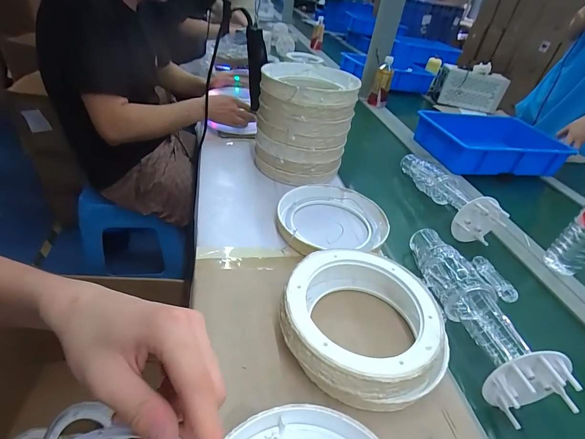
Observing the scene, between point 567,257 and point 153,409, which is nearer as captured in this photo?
point 153,409

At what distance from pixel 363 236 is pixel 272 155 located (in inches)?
10.76

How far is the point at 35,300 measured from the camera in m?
0.238

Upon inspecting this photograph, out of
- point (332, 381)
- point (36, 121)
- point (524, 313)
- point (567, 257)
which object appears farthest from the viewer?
point (36, 121)

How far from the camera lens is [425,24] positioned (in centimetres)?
224.2

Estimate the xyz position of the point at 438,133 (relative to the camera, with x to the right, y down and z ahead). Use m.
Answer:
(0.463, -0.273, 1.050)

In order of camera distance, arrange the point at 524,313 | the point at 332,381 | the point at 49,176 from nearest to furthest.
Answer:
1. the point at 332,381
2. the point at 524,313
3. the point at 49,176

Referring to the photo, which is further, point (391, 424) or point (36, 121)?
point (36, 121)

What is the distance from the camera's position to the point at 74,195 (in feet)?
5.738

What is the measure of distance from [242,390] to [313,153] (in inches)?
19.14

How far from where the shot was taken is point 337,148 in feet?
2.471

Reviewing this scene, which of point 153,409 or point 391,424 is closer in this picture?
point 153,409

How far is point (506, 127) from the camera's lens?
1.136 metres

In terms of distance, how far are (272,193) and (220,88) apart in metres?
0.549

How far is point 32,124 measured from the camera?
4.756 ft

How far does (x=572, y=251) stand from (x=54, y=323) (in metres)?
0.800

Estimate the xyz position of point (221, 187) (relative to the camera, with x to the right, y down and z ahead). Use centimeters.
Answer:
(-16.5, -7.4, 76.7)

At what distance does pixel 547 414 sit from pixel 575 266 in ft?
1.102

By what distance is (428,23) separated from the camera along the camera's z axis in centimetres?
226.0

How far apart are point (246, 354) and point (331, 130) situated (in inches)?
18.90

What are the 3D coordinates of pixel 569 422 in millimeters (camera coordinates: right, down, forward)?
(368, 270, 440)

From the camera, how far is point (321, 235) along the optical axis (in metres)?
0.657

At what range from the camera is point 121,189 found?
3.318 feet
